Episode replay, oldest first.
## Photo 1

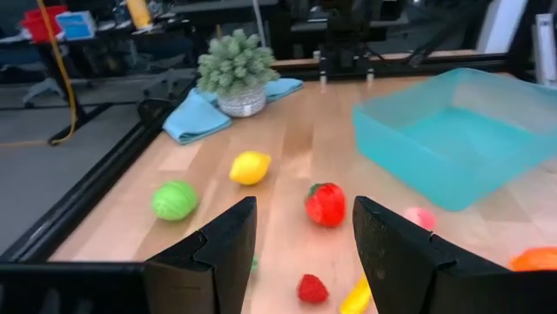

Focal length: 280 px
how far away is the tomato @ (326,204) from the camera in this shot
11.8 in
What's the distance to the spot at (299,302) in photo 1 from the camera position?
9.8 in
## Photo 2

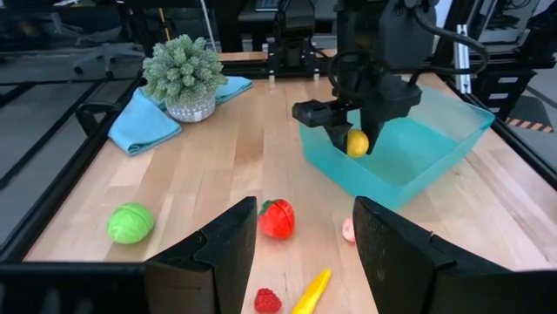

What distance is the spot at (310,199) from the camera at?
15.8 in
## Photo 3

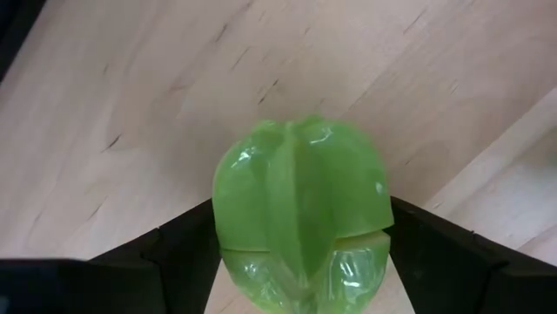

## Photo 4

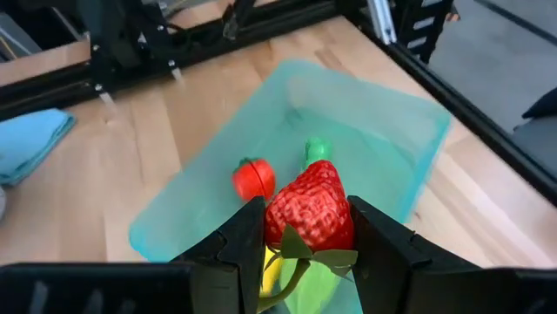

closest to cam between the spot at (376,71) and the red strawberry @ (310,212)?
The red strawberry @ (310,212)
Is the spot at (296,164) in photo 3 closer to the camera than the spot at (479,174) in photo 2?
Yes
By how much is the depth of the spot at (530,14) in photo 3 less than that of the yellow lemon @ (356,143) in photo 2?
12.9 in
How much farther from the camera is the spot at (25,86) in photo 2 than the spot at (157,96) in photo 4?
81.3 in
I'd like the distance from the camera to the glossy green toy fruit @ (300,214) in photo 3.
2.8 in
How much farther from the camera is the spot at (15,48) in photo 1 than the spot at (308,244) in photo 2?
65.2 in
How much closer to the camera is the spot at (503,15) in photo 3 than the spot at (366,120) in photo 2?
12.9 in
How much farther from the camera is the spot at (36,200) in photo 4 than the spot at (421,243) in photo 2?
10.0 in
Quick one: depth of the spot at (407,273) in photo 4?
2.4 in
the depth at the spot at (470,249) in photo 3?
2.6 in
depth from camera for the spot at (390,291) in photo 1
3.1 in
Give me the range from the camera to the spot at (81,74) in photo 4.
16.6 in
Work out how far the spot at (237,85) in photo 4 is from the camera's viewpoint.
16.0 in
